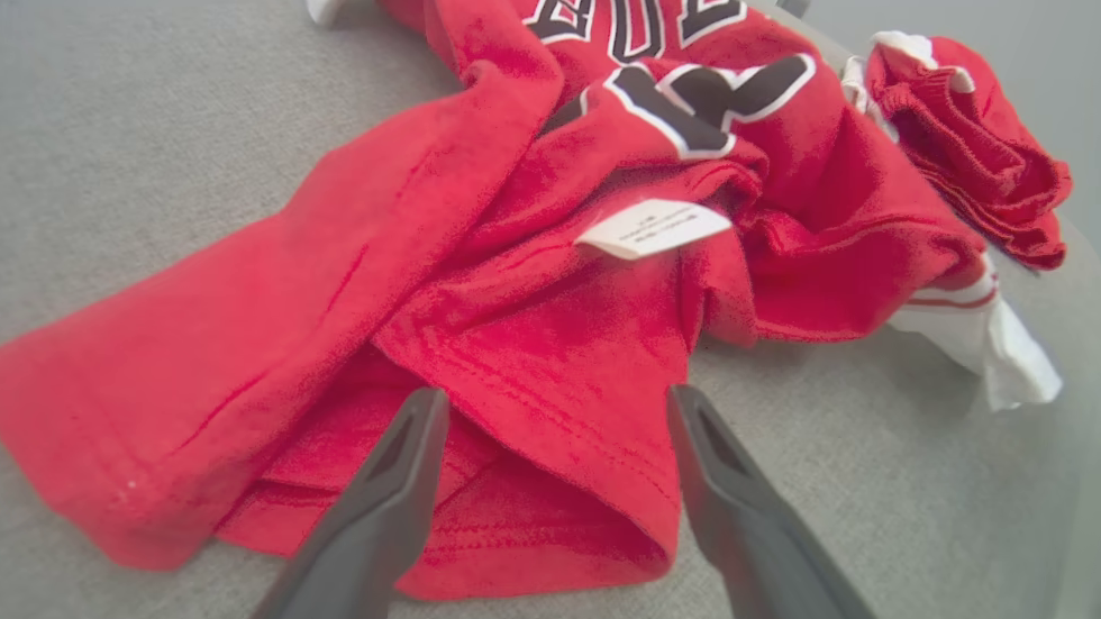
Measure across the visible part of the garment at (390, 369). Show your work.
True size ≈ 22.9 cm
Opposite edges: (162, 568), (783, 28)
Size in pixels = √((783 - 162)² + (568 - 28)²) = 823 px
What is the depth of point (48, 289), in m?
0.148
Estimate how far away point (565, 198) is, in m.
0.145
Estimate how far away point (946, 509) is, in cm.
20.7
